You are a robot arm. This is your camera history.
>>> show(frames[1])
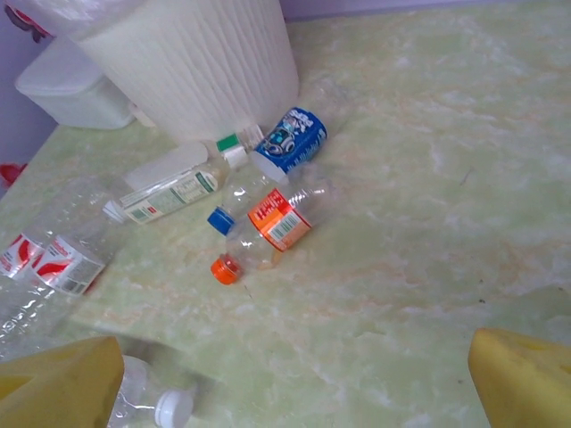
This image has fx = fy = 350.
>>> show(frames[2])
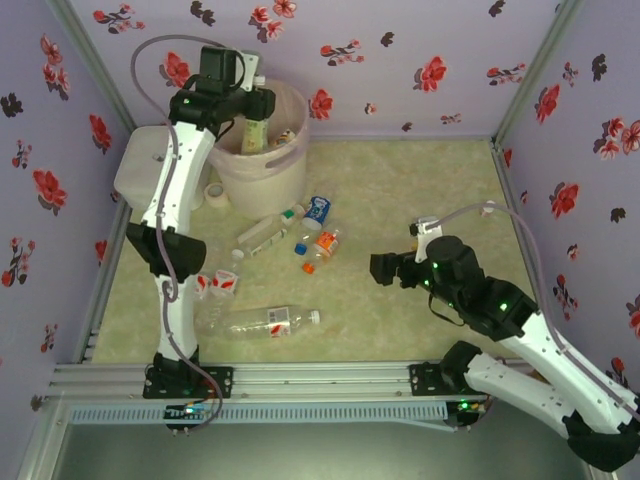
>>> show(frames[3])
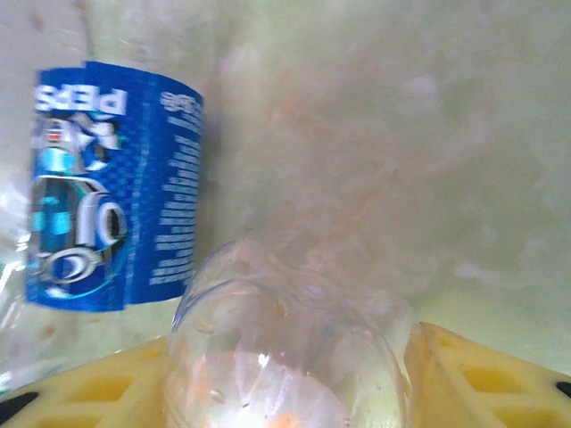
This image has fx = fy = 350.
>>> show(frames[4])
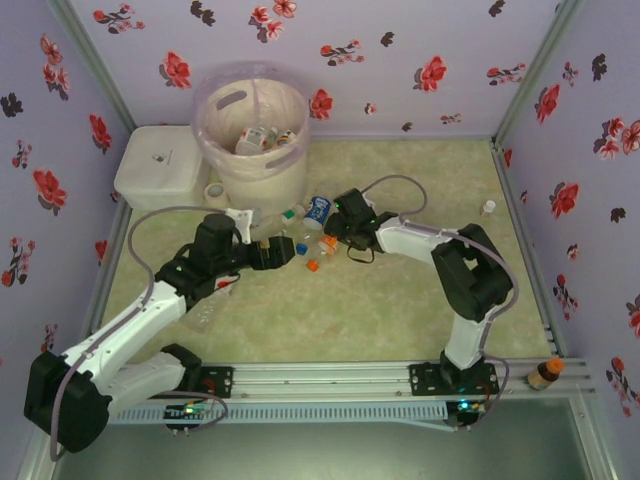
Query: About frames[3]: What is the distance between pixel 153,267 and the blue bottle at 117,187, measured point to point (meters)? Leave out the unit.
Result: 0.029
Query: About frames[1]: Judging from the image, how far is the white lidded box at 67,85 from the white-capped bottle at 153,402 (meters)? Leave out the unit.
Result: 0.511
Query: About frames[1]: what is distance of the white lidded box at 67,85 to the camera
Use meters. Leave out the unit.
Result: 0.560
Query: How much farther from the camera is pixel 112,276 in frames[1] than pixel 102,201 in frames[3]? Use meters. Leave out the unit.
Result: 0.337
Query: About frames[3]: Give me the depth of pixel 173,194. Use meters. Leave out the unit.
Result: 0.122
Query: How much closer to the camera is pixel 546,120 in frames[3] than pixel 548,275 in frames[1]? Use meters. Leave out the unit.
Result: 0.196
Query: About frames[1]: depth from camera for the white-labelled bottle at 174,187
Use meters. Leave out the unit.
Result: 0.424
